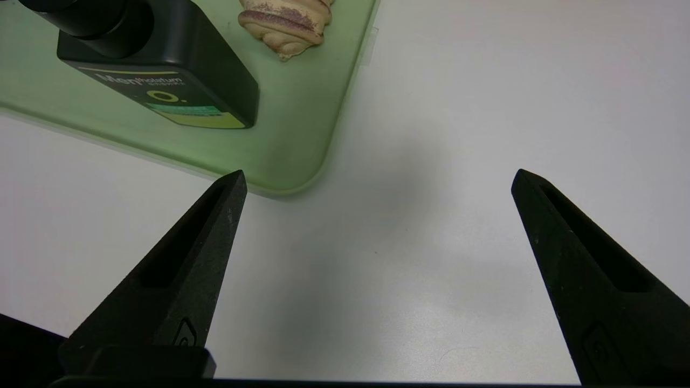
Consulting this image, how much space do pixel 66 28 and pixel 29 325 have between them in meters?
0.24

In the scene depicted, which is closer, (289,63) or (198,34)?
(198,34)

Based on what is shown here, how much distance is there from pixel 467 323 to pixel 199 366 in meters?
0.21

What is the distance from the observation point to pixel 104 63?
157 millimetres

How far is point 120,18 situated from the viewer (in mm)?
138

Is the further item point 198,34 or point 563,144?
point 563,144

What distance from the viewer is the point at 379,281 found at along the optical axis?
0.24 metres

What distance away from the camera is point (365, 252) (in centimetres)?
24.0

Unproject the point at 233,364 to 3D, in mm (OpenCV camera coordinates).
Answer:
(-78, 115, 239)

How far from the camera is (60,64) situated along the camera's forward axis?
0.890 feet

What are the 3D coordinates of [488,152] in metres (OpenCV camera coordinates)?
(0.097, -0.031, 0.241)

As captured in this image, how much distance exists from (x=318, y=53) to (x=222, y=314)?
0.20 metres

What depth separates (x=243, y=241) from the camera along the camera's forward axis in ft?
0.81

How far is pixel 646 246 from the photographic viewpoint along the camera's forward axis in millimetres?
226

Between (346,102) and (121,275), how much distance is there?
0.20m

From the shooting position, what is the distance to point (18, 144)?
26.9 cm

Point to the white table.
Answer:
(410, 226)

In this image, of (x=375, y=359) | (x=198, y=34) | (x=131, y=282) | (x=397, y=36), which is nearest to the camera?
(x=131, y=282)
